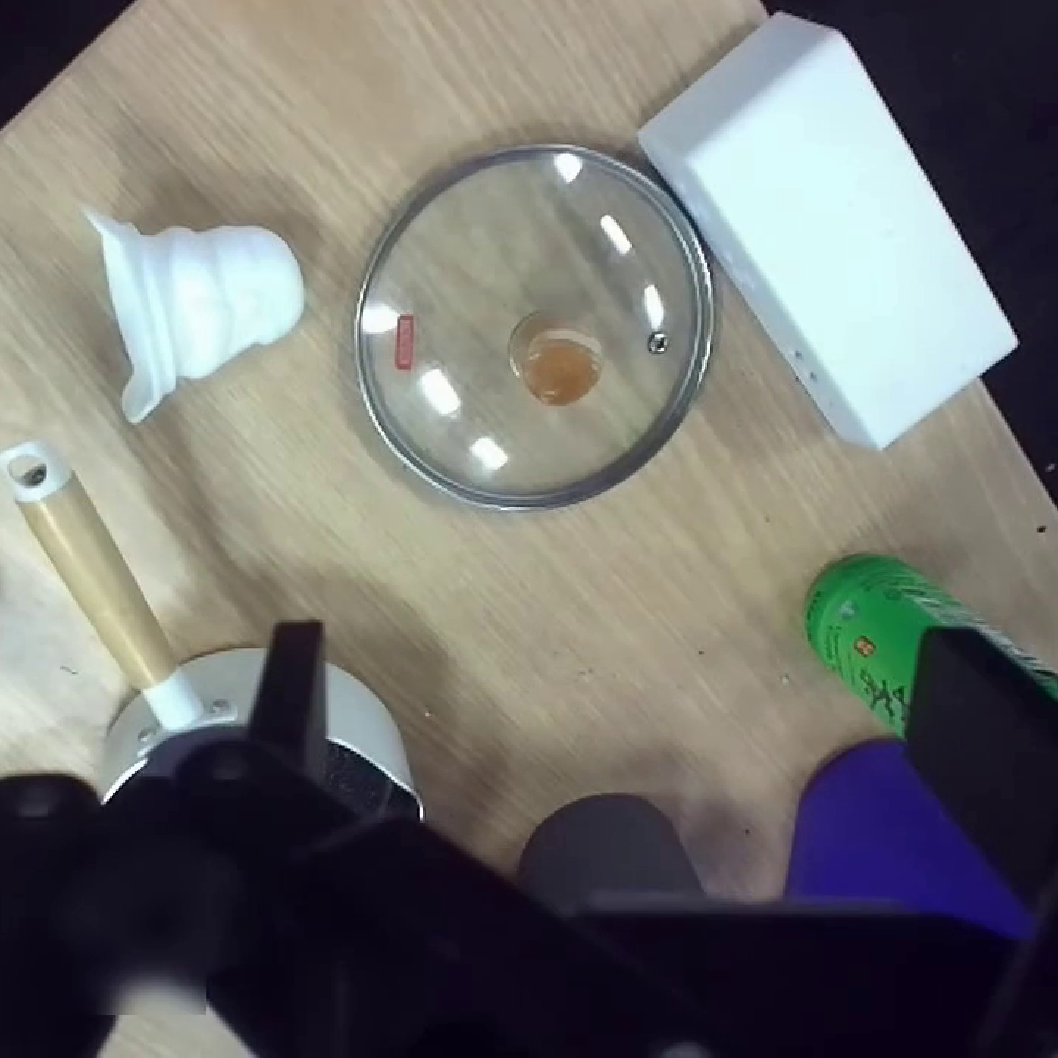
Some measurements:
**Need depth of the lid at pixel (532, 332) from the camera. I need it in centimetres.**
about 46.5cm

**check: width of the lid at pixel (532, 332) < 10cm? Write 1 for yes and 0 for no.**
0

